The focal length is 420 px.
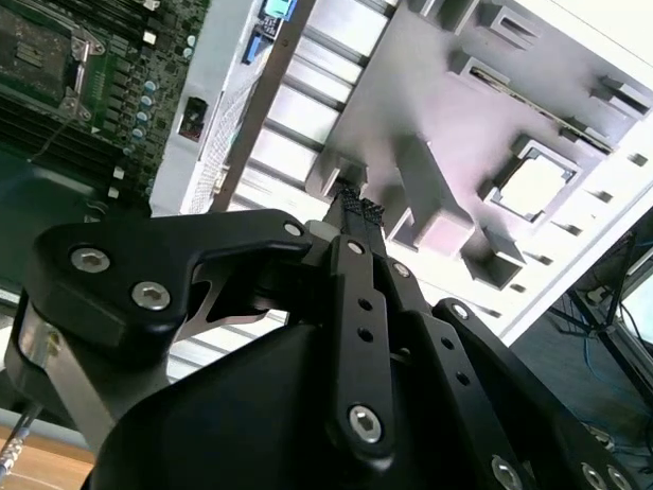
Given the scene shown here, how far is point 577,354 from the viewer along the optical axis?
162.3 centimetres

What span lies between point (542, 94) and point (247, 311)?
32.8 cm

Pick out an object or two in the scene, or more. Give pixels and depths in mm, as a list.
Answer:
- cpu (534, 187): 360 mm
- dark square socket (25, 48): 311 mm

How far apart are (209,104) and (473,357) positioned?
15.0cm

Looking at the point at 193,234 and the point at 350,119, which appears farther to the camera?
the point at 350,119

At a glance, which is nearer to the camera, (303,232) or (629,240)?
(303,232)

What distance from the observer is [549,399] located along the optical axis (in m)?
0.096

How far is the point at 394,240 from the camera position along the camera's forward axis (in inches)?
14.41

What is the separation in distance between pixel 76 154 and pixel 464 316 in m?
0.358

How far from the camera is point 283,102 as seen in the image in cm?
35.0

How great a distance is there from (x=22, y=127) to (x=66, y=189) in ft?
0.192

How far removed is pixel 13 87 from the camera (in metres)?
0.325

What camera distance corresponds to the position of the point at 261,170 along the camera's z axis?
0.382 meters

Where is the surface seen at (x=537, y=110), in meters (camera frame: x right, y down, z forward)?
(0.170, -0.108, 0.339)

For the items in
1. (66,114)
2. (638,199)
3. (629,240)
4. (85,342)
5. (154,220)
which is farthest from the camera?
(629,240)

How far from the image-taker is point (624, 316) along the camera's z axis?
132.8 centimetres

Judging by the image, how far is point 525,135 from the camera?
0.351m

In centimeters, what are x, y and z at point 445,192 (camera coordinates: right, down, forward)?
(7.5, -3.3, 26.4)
